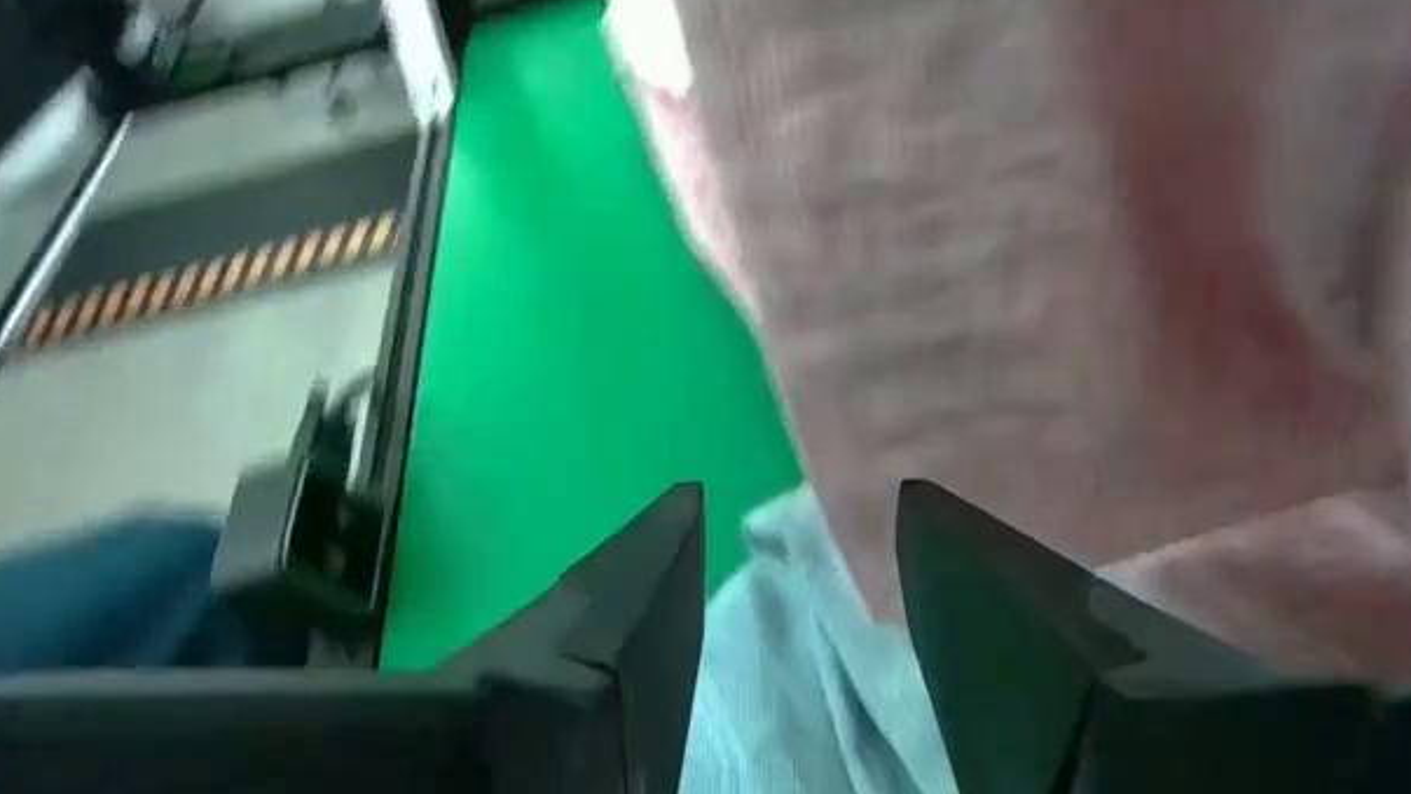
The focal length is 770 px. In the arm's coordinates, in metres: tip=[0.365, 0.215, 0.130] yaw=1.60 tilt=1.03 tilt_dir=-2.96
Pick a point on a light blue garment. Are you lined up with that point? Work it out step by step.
Light blue garment: at (794, 652)
Spot straight below the gripper: (872, 702)
Offset right in the image ≈ -0.020 m
Offset up in the image ≈ 0.017 m
Image right, in the arm's axes = (cos(yaw), sin(yaw)) = (cos(1.60), sin(1.60)) = (-0.029, 1.000)
Image up, in the arm's axes = (-sin(yaw), cos(yaw)) = (-1.000, -0.029)
Move = offset right × image right + offset up × image up = -0.020 × (-0.029, 1.000) + 0.017 × (-1.000, -0.029) = (-0.016, -0.020) m
Target = tip + move = (0.365, 0.215) + (-0.016, -0.020) = (0.349, 0.195) m
Length of the move = √((-0.016)² + (-0.020)²) = 0.026 m
Lined up (within 0.02 m)? 0.026 ≥ 0.02, so no
